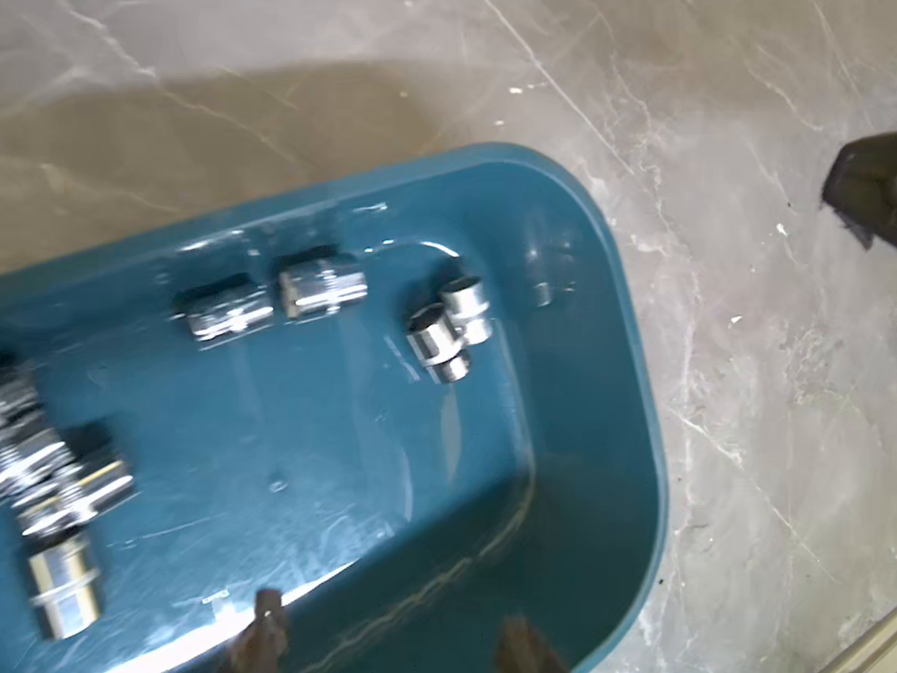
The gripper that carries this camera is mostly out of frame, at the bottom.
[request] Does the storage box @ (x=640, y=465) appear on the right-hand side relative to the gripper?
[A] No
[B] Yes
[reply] B
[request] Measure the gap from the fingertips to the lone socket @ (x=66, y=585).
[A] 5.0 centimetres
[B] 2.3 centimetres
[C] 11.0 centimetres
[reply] C
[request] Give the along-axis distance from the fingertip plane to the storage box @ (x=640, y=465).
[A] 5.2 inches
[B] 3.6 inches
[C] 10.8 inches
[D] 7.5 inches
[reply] B
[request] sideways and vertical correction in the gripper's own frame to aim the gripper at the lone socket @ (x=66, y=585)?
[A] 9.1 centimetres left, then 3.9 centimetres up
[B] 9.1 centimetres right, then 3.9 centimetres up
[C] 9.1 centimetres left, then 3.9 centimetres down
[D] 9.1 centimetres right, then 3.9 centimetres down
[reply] C
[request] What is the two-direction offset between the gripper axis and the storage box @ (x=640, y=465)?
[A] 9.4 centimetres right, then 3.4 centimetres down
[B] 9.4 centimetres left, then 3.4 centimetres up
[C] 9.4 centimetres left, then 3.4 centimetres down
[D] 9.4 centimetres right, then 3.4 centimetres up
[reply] A
